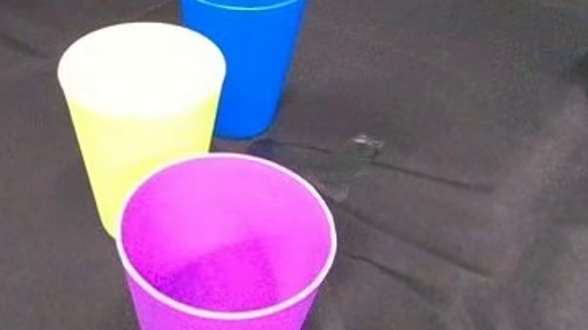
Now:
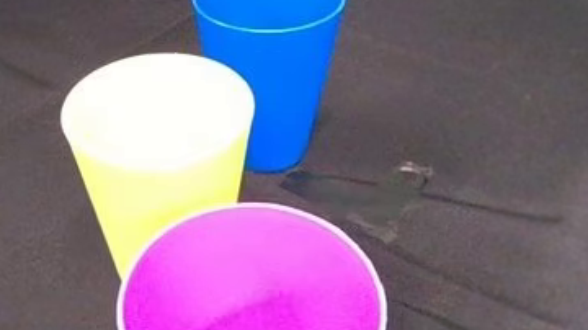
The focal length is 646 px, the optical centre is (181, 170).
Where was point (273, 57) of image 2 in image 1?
[246, 32]
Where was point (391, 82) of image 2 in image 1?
[352, 65]
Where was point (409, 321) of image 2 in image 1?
[352, 266]
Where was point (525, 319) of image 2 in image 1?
[451, 268]
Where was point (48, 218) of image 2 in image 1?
[38, 169]
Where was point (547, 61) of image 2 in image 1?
[494, 53]
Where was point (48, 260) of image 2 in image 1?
[37, 205]
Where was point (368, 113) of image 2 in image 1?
[330, 91]
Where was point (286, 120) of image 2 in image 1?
[255, 90]
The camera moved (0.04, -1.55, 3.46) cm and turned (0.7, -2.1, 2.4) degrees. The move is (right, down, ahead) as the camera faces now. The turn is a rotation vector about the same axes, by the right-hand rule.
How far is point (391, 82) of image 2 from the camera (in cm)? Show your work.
Match in image 1: (352, 65)
Lens distortion: small
Without the rotation = (352, 65) rotated by (-0.7, 2.1, -2.4) degrees = (373, 64)
Shift in x = 373 - 391 = -18 px
Pixels from centre = 373 - 181 = 192 px
Depth = (focal length * move right - pixels from centre * move ahead) / shift = (646 * 0.04 - 192 * 3.46) / (-18) = (25.84 - 664.32) / (-18) = -638.48 / (-18) = 35.5 cm
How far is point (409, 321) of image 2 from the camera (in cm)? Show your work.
Match in image 1: (352, 266)
Lens distortion: small
Without the rotation = (352, 266) rotated by (-0.7, 2.1, -2.4) degrees = (382, 267)
Shift in y = 267 - 321 = -54 px
Pixels from centre = 267 - 170 = 97 px
Depth = (focal length * move down - pixels from centre * move ahead) / shift = (646 * (-1.55) - 97 * 3.46) / (-54) = (-1001.3 - 335.62) / (-54) = -1336.92 / (-54) = 24.8 cm
